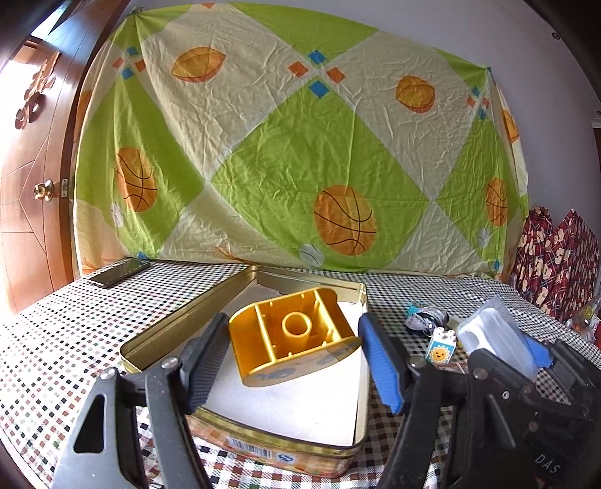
As far as I can tell, the open gold tin @ (240, 442) is 10.7 centimeters from the camera.
Relative to the camera, point (269, 427) sits at a depth of 14.1 centimeters.
The distance from the camera to point (189, 267) comes out to 50.2 centimeters.
Point (202, 127) and the open gold tin @ (240, 442) sit about 54.2 centimeters from each other.
